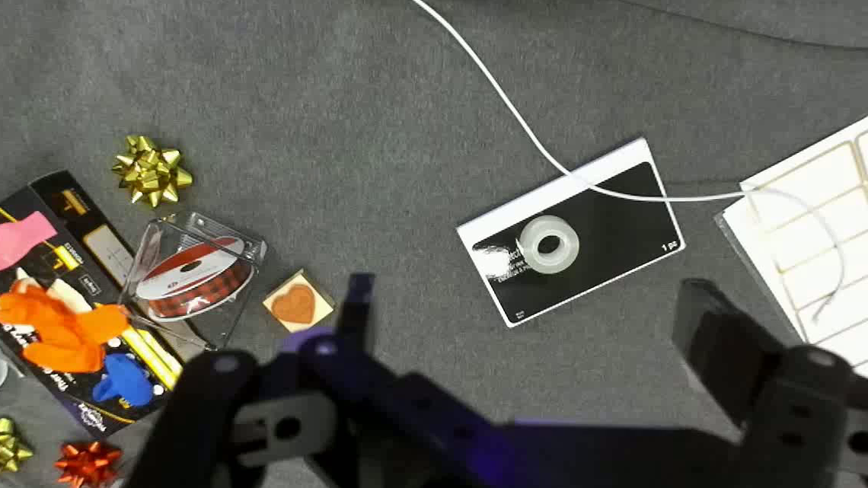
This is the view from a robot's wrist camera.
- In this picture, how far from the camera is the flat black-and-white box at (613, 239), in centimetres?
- It's about 54.8 centimetres away.
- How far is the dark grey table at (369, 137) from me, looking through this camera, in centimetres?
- Close to 52.6 centimetres.
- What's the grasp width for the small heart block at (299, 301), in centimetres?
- Around 5.3 centimetres, I'd say.
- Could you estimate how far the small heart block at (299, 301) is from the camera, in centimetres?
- Estimated at 55.5 centimetres.
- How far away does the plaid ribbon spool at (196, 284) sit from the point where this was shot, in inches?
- About 18.4 inches from the camera.
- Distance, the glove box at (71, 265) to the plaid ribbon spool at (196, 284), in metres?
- roughly 0.130 metres
